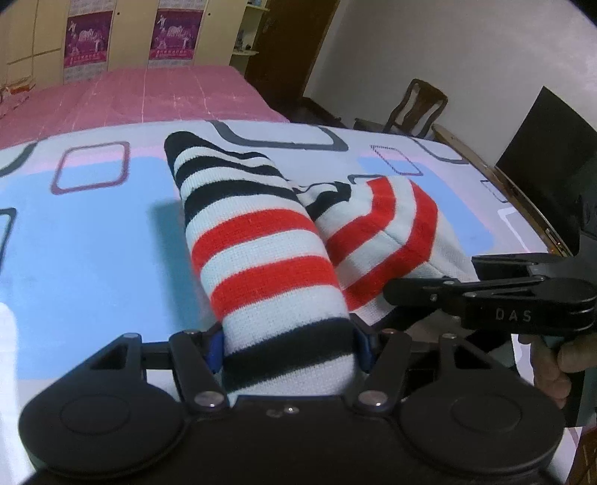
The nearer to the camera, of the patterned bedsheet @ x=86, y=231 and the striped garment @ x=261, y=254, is the striped garment.
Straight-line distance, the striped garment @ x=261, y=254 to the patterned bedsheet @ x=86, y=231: 199 millimeters.
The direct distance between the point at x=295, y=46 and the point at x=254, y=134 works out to 2820 millimeters.
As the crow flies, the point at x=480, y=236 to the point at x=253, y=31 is 2766 millimeters.
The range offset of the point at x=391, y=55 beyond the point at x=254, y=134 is 1491 millimeters.
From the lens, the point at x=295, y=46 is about 2381 millimeters away.
